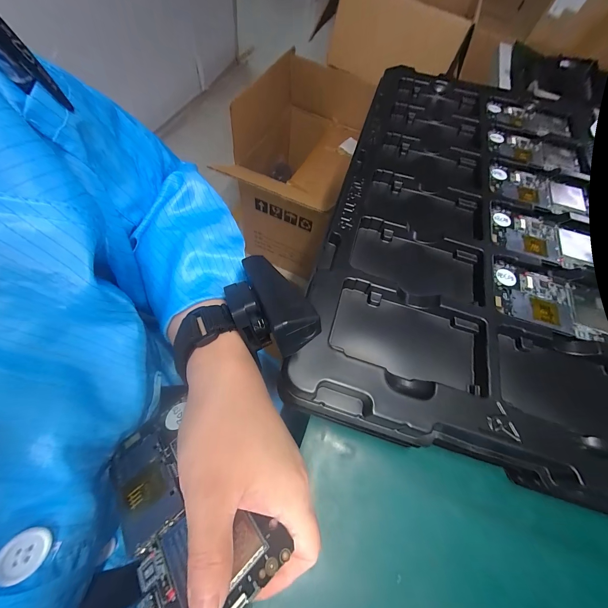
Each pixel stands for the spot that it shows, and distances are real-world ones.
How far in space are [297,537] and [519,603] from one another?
20.5 cm

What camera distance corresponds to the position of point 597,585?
203 millimetres

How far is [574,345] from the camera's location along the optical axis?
24.7 centimetres

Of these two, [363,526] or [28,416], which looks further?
[363,526]

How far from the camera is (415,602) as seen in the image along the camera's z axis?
188 millimetres

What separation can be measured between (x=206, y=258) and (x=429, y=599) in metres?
0.293

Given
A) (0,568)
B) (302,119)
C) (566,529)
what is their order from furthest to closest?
(302,119) → (566,529) → (0,568)

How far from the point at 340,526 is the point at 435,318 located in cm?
19.2

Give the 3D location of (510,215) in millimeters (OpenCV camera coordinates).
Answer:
(246, -105, 317)

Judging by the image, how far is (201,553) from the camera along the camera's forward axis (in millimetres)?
114

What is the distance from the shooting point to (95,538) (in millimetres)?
155

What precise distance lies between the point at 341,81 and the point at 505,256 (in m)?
0.935

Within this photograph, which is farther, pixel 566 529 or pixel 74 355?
pixel 566 529

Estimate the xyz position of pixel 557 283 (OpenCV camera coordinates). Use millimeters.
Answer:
(264, -22, 276)

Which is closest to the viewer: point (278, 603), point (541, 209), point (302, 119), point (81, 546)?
point (81, 546)

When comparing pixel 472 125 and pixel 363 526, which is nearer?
pixel 363 526

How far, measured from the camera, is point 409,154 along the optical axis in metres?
0.384

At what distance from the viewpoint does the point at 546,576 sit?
0.672 feet

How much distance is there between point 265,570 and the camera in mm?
123

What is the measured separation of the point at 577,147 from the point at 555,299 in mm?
303

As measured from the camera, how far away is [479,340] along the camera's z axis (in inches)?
9.63

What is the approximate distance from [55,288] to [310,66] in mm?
1068

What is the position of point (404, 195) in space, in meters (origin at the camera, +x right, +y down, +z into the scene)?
(0.129, -0.140, 0.342)
